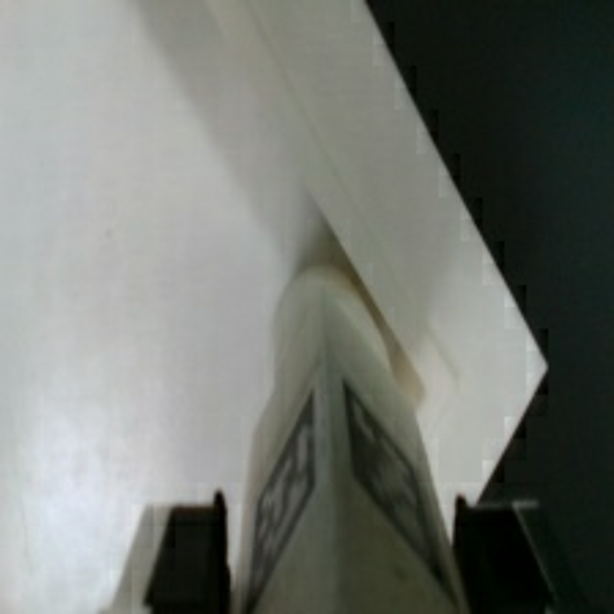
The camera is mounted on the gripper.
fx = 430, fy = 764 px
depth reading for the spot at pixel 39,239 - 13 centimeters
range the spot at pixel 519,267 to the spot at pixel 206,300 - 11 centimeters
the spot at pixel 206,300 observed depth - 13 centimeters
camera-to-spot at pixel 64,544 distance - 14 centimeters
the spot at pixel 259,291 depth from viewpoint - 14 centimeters
